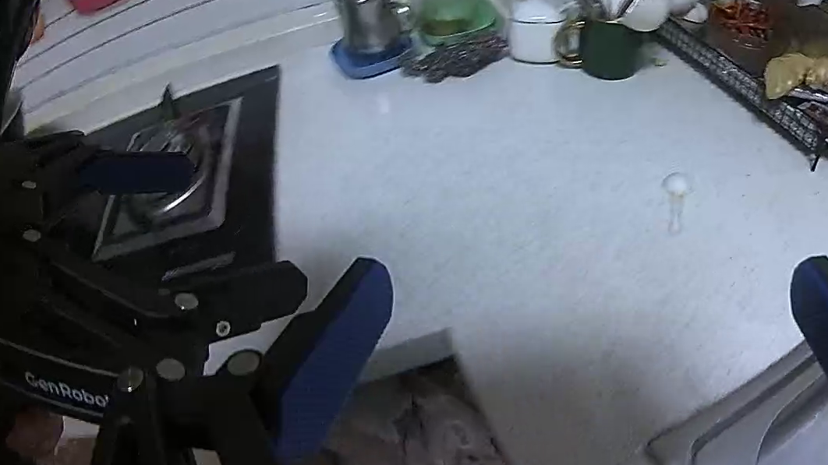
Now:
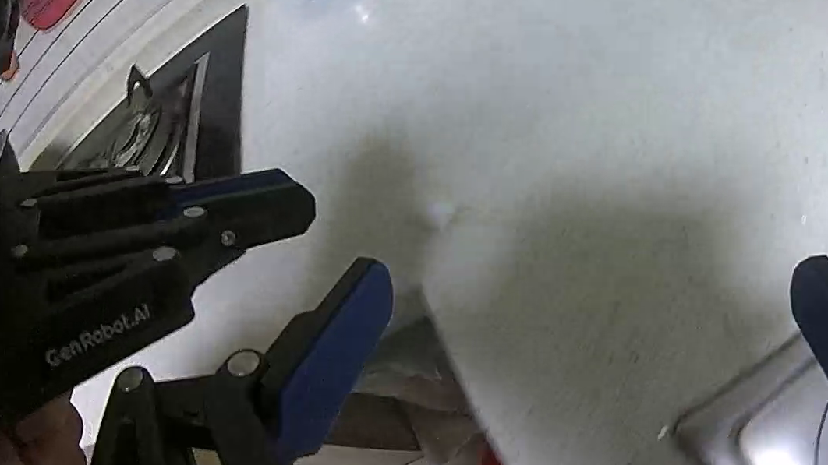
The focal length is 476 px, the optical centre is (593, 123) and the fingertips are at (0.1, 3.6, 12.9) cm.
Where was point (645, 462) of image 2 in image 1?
out of view
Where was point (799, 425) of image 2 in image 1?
[743, 461]
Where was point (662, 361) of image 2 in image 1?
[638, 395]
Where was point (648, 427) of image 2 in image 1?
[627, 443]
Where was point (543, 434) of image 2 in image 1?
[542, 441]
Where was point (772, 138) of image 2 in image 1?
[726, 251]
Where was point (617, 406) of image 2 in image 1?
[603, 425]
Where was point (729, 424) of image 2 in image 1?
[690, 446]
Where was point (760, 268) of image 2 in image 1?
[712, 339]
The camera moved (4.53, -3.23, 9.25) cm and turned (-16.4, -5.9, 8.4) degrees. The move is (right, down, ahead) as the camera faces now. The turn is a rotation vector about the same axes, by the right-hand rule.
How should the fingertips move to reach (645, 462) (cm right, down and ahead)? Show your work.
Same point in image 1: out of view, so can't triangulate
Estimated depth ≈ 19.1 cm
Right of the camera ≈ 2.6 cm
Down from the camera ≈ 16.8 cm
From the fingertips = (right, down, depth) - fingertips = (2.6, 16.8, 19.1) - (0.1, 3.6, 12.9) = (2.5, 13.2, 6.2) cm
Would the fingertips close on that exact spot? no
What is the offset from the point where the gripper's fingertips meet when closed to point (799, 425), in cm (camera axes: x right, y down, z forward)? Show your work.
Same point in image 1: (743, 461)
Lens distortion: noticeable, but triangulation still works here
Without the rotation = (743, 461) rotated by (16.4, 5.9, -8.4) degrees = (809, 271)
Disparity in y = 271 - 425 = -154 px
Pixels from centre = 271 - 123 = 148 px
Depth = (focal length × move down - pixels from centre × move ahead) / disparity = (476 × (-3.23) - 148 × 9.25) / (-154) = (-1537.48 - 1369) / (-154) = -2906.48 / (-154) = 18.9 cm
Right of the camera ≈ 10.4 cm
Down from the camera ≈ 15.3 cm
From the fingertips = (right, down, depth) - fingertips = (10.4, 15.3, 18.9) - (0.1, 3.6, 12.9) = (10.3, 11.7, 6.0) cm
Would the fingertips close on that exact spot? no
